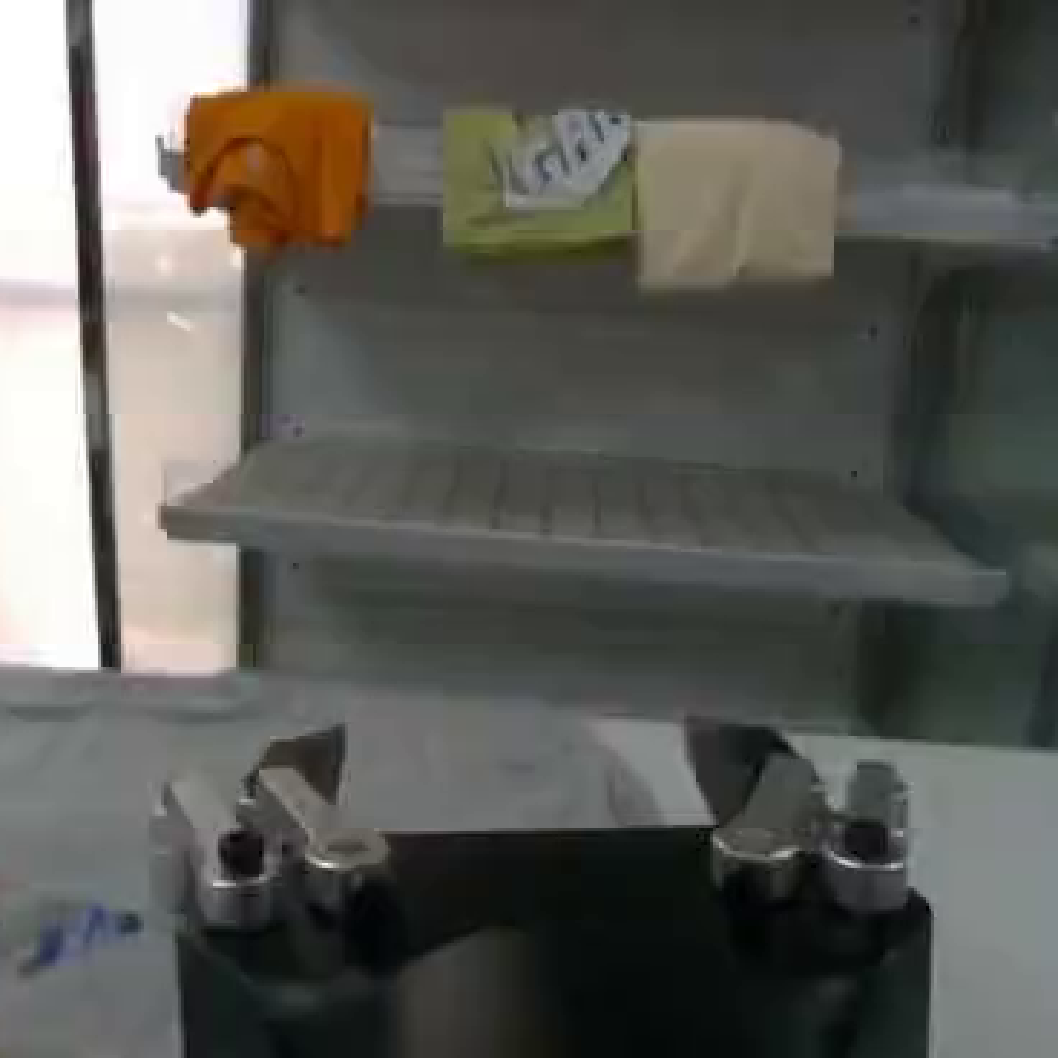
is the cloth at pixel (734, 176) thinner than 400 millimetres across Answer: Yes
